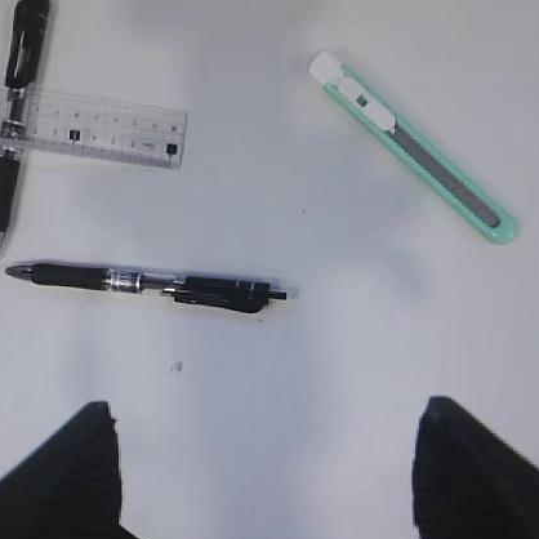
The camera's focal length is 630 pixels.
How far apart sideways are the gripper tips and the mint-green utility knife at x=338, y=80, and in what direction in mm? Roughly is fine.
Right by 41 mm
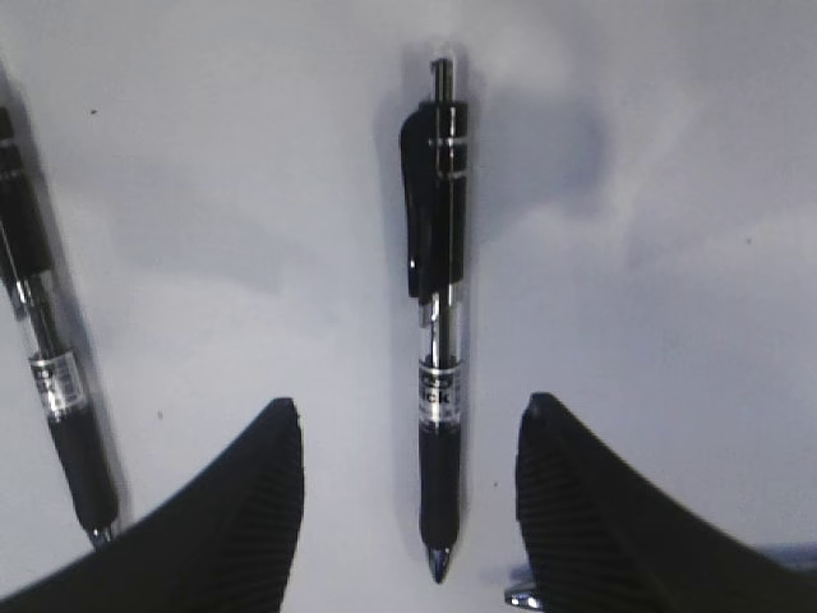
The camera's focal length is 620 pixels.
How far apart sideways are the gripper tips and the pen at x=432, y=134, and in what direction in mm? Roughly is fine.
Right by 7 mm
